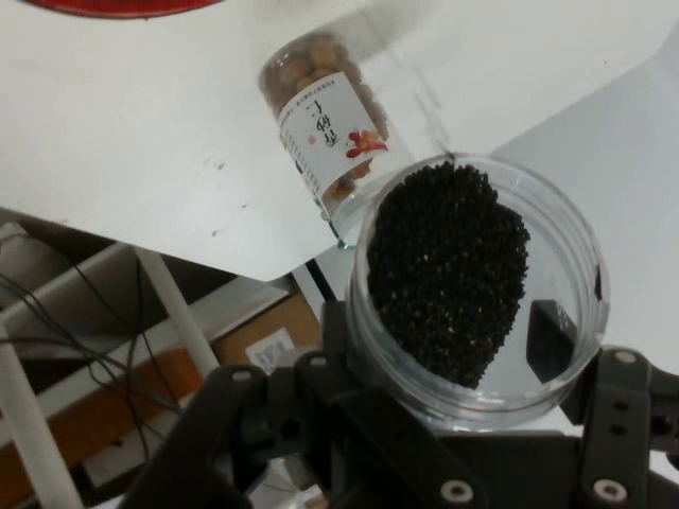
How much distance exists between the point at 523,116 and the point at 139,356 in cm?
87.5

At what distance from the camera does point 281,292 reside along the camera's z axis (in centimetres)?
133.4

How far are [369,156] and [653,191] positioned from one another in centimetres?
77.0

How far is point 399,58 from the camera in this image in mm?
478

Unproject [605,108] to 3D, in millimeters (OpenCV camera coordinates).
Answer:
(413, -228, 1011)

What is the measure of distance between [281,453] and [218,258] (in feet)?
1.81

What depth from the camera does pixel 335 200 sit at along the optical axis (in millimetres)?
378

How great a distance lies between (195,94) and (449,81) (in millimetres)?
260

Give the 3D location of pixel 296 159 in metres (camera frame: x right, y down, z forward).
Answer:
(-0.027, -0.059, 0.401)

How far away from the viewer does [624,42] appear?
0.72 meters

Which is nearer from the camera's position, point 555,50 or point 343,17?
point 343,17

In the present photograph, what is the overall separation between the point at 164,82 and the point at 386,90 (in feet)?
0.68

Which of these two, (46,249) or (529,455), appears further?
(46,249)

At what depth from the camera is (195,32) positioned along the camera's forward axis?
338mm

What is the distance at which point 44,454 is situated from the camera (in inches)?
29.32

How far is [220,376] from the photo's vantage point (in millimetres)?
138

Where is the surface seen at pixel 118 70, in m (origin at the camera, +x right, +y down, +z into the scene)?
(-0.114, -0.095, 0.334)

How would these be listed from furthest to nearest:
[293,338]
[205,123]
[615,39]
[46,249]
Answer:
[46,249] → [293,338] → [615,39] → [205,123]

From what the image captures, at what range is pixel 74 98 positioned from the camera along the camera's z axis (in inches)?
13.25

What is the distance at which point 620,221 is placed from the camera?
99.2cm

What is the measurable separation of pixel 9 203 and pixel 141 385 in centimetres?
93.4

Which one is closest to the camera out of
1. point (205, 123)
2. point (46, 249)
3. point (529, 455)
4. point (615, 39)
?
point (529, 455)
